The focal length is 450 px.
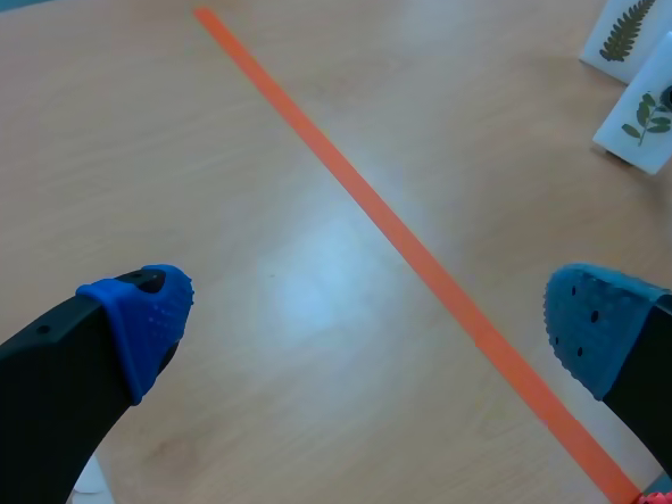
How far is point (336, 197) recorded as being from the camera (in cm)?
35.9

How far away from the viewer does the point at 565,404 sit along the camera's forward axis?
28.0cm

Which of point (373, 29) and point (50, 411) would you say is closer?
point (50, 411)

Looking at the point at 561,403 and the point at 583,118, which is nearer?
the point at 561,403

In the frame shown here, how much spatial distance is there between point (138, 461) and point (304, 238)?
0.18 metres

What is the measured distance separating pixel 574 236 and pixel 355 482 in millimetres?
252

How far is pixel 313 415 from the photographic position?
0.27 metres

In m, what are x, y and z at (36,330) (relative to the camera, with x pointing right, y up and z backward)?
(-0.049, -0.013, -0.072)

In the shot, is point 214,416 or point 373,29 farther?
point 373,29

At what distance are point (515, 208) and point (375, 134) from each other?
135 millimetres

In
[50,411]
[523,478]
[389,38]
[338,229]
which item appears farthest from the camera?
[389,38]

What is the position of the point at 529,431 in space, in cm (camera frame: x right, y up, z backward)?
(11.8, -11.0, -26.9)

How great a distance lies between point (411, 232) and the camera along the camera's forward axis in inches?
13.60

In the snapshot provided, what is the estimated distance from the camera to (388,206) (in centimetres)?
35.8

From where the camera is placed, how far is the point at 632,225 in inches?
14.34

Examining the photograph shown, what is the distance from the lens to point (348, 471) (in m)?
0.25

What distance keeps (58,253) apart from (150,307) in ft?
0.92

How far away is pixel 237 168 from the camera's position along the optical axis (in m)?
0.37

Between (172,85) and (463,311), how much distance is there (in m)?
0.33

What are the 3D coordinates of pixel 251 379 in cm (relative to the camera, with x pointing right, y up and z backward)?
(-5.3, -8.0, -27.7)

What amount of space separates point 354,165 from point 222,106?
0.14m

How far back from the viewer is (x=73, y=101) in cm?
40.1

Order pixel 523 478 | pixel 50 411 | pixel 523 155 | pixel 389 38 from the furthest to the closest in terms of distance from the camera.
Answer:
pixel 389 38, pixel 523 155, pixel 523 478, pixel 50 411
